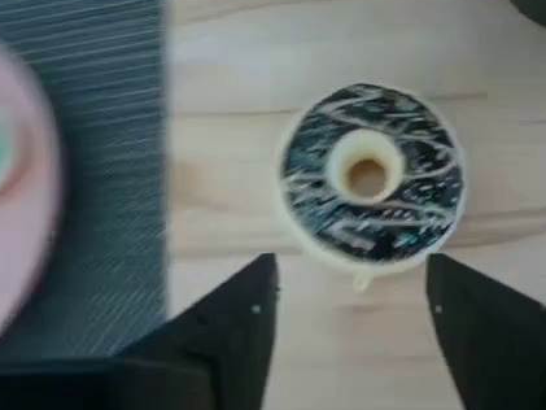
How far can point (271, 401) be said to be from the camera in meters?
0.190

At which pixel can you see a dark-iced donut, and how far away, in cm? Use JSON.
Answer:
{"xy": [372, 174], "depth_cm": 18.6}

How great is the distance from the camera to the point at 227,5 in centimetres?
23.4

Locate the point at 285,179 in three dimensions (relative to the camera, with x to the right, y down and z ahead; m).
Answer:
(0.006, -0.011, 0.179)

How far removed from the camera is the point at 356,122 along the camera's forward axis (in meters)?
0.176

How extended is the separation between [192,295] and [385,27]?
0.165 m

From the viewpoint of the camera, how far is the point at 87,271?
0.224m

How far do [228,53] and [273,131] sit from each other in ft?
0.171

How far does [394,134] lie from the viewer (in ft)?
0.560

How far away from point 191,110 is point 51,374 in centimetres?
20.2

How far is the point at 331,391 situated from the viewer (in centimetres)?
18.4

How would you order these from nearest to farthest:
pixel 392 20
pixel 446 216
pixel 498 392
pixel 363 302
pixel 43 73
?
pixel 498 392
pixel 446 216
pixel 363 302
pixel 392 20
pixel 43 73

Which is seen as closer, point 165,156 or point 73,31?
point 165,156

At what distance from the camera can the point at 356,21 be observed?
214 millimetres

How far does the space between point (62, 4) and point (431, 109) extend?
227 millimetres

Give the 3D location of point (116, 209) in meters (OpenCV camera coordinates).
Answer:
(-0.081, 0.002, 0.227)

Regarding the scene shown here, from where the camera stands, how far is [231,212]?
21.1 centimetres

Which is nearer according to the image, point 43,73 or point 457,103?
point 457,103
